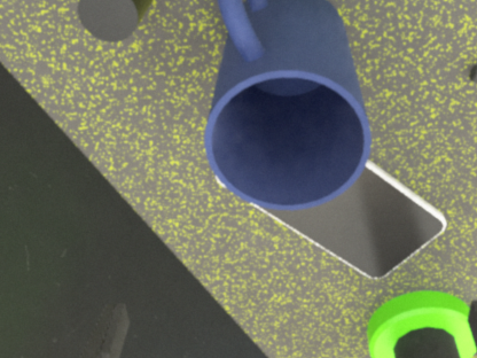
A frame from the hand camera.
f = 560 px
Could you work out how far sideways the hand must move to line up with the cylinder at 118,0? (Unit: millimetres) left by 85 millimetres
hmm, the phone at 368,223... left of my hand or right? right
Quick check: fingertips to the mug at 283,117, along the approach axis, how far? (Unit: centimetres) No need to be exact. 19 centimetres
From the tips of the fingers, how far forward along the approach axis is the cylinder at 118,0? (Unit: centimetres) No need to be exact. 17 centimetres
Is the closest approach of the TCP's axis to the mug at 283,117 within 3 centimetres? no
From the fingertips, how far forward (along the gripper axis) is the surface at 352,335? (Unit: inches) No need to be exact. 8 inches
